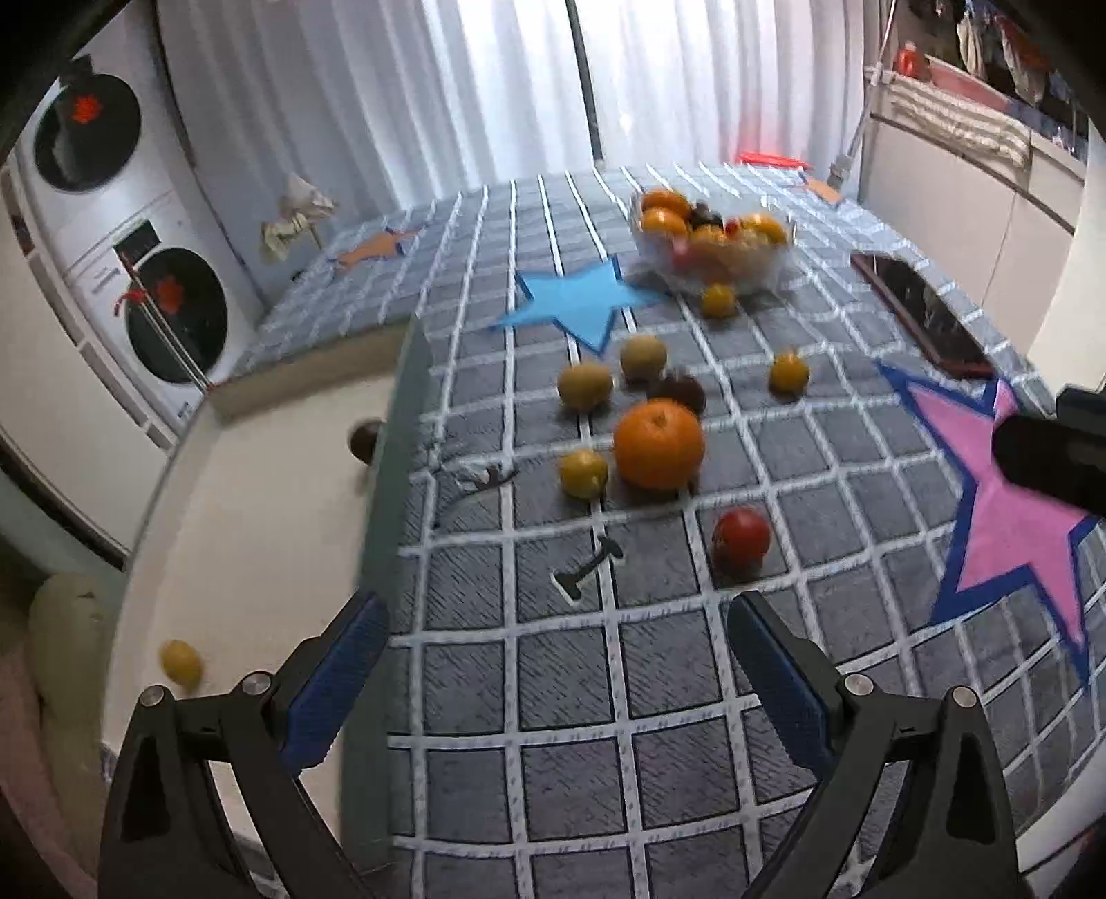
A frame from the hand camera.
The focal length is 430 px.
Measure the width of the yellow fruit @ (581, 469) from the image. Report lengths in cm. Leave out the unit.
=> 2.1
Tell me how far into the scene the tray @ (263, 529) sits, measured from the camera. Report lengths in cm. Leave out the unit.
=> 20.5
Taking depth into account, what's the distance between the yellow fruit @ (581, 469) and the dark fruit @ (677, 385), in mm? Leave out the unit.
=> 61
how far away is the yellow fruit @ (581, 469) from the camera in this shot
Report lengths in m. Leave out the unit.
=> 0.178
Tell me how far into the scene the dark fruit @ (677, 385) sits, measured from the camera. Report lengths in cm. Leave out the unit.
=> 18.8
